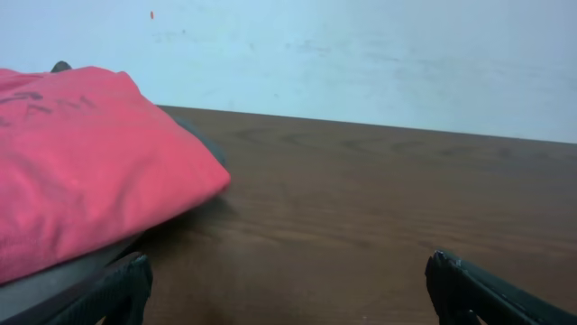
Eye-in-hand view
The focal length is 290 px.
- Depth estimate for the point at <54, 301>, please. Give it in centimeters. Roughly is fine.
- 6 centimeters.
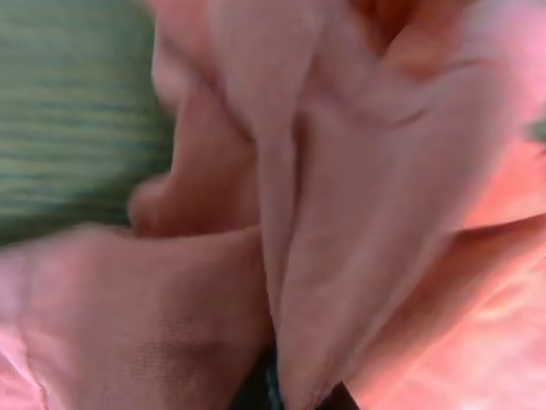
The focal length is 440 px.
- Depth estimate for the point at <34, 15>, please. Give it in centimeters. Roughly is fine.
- 14 centimeters.
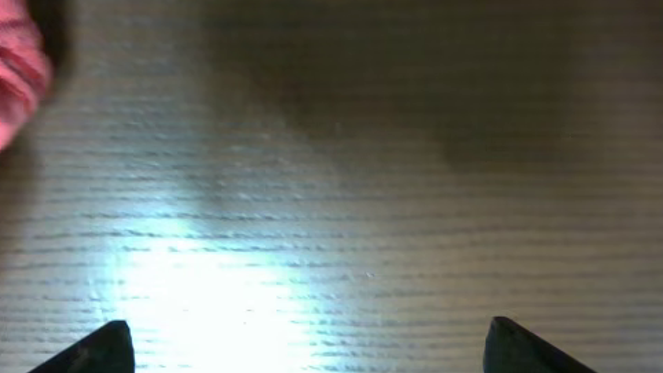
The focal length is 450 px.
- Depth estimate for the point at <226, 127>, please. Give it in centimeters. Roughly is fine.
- 13 centimeters.
